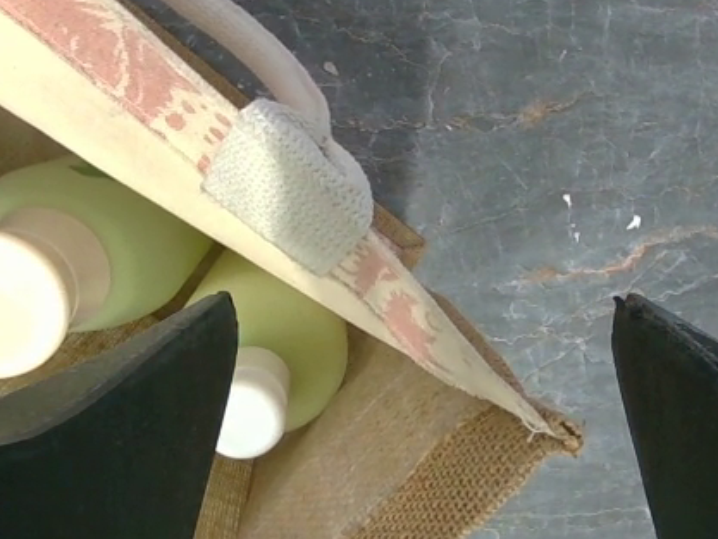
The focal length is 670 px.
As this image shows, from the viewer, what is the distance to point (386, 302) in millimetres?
171

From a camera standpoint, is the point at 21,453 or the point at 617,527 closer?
the point at 21,453

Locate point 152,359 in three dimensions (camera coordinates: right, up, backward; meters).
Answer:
(-0.032, -0.014, -0.110)

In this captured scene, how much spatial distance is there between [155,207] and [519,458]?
7.58 inches

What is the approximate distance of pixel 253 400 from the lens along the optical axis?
0.809 ft

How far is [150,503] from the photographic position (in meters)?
0.109

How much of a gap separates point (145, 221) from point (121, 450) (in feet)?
0.641

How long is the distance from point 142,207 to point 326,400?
11.4 centimetres

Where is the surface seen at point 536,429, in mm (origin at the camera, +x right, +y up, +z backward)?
(44, -39, -164)

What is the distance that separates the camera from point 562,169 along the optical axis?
0.396 meters

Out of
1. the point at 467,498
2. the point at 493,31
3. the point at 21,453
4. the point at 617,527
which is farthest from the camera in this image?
the point at 617,527

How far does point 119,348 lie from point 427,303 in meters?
0.074

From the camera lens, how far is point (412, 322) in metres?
0.170

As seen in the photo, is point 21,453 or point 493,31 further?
point 493,31

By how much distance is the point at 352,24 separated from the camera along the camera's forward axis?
1.217 feet

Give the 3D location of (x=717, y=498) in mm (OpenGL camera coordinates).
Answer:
(52, -33, -93)

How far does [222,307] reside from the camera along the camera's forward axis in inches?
5.70

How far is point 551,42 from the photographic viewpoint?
37.6cm

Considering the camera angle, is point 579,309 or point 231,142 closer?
point 231,142

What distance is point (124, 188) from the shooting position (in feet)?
0.941

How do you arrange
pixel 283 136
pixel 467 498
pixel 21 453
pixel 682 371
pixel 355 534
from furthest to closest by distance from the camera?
pixel 355 534 > pixel 467 498 > pixel 283 136 > pixel 682 371 > pixel 21 453

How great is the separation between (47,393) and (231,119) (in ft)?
0.254

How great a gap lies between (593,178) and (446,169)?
9.1cm
